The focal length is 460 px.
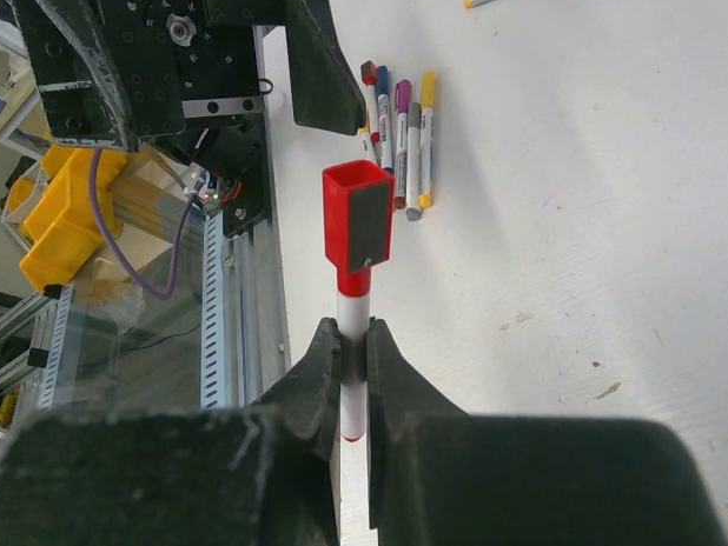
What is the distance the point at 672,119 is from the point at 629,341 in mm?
150

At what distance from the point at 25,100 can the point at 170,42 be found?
2068mm

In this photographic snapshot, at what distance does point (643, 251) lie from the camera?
277mm

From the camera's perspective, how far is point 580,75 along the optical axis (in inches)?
13.62

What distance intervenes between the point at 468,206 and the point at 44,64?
278 mm

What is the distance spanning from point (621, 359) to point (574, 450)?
10.59 inches

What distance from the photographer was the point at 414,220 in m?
0.39

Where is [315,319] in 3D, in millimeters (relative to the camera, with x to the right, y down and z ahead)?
(-43, 41, 407)

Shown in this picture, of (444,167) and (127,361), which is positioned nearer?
(444,167)

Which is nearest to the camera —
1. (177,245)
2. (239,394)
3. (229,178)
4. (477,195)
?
(477,195)

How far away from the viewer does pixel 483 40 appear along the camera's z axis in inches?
16.35

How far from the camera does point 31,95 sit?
177.5 cm

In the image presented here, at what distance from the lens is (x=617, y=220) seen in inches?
11.52

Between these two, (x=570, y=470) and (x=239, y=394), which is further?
(x=239, y=394)

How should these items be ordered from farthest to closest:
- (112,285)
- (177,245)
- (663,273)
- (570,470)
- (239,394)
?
(112,285) → (177,245) → (239,394) → (663,273) → (570,470)

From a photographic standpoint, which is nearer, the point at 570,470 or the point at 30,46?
the point at 570,470

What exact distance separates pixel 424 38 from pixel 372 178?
1.389ft

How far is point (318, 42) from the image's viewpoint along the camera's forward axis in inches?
8.37

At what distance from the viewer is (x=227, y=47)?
0.810ft

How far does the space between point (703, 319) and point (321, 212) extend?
32.2 centimetres

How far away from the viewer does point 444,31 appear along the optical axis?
450 millimetres

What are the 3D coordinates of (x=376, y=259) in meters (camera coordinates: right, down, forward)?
(0.003, -0.003, 0.114)

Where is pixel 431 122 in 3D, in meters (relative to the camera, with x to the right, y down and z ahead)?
(0.060, -0.133, 0.408)
